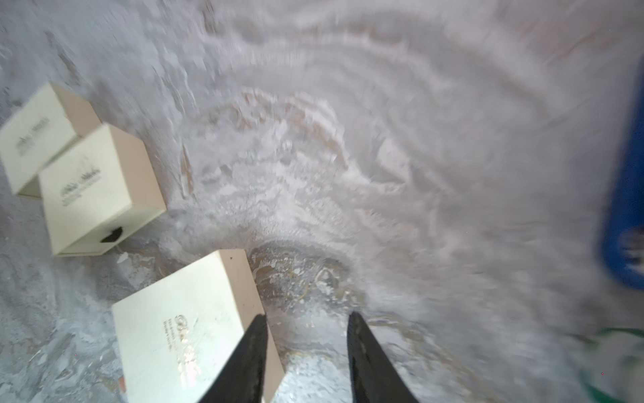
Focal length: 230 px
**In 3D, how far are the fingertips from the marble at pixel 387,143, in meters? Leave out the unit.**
0.140

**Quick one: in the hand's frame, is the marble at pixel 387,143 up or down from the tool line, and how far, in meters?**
up: 0.044

